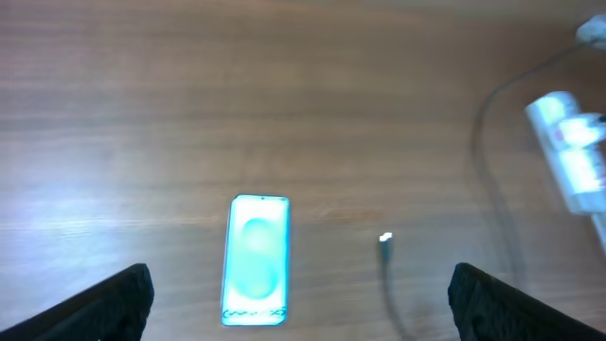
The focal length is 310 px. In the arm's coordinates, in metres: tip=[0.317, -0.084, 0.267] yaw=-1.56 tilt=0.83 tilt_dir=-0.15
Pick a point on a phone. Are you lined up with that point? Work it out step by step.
Phone: pixel (258, 245)
Going straight down, the gripper lands at: (260, 285)
Gap right in the picture ≈ -0.006 m
Gap up in the picture ≈ 0.045 m
Picture right, in the arm's axes = (cos(yaw), sin(yaw)) = (cos(-1.56), sin(-1.56)) = (0.011, -1.000)
Picture up, in the arm's axes = (-sin(yaw), cos(yaw)) = (1.000, 0.011)
Move = gap right · picture right + gap up · picture up = -0.006 · (0.011, -1.000) + 0.045 · (1.000, 0.011) = (0.045, 0.006) m
Target = tip + move = (0.317, -0.084) + (0.045, 0.006) = (0.362, -0.078) m
Length of the move = √(0.045² + 0.006²) = 0.045 m
Lined up (within 0.02 m)? 0.045 ≥ 0.02, so no
